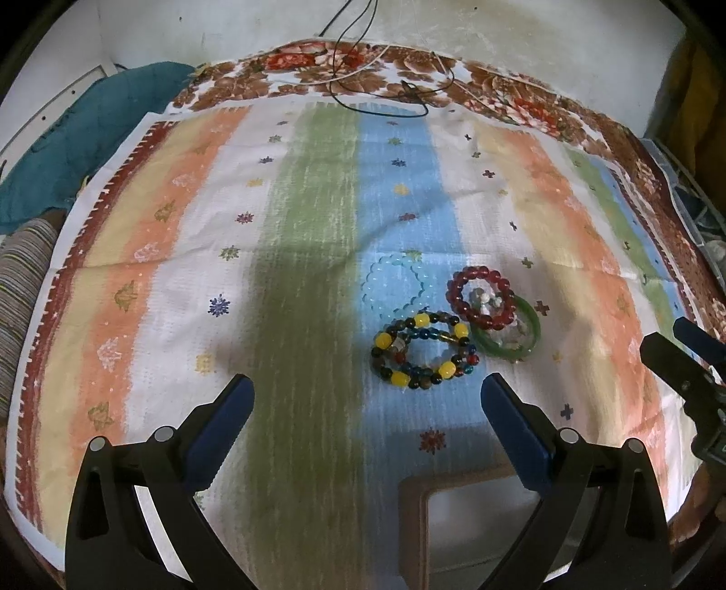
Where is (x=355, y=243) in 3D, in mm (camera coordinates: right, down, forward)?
(-13, -57, 282)

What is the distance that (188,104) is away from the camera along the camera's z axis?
0.45 meters

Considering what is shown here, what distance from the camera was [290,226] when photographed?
0.29 metres

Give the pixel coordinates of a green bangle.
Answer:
[522,338]

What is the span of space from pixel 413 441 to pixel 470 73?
839 millimetres

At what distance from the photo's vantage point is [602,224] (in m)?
0.37

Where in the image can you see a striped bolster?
(18, 290)

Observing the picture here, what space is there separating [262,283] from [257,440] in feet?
0.46

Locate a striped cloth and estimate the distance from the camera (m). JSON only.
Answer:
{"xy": [313, 218], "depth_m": 0.295}

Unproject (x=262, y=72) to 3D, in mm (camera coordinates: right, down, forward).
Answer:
(-269, -579, 500)

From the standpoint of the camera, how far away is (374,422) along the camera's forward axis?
19.9cm

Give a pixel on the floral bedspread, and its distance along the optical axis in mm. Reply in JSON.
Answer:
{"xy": [499, 86], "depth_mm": 540}

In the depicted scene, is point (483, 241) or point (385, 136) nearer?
point (483, 241)

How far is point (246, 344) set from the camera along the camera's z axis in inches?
8.57

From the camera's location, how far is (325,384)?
0.21 m

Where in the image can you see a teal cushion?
(86, 131)

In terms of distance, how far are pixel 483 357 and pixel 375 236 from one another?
16.2 cm

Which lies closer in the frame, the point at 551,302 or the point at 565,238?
the point at 551,302

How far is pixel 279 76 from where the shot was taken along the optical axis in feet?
1.63

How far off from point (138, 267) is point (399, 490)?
348mm

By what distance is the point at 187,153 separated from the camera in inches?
13.88

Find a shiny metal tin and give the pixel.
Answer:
(472, 522)

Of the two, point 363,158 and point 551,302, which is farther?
point 363,158
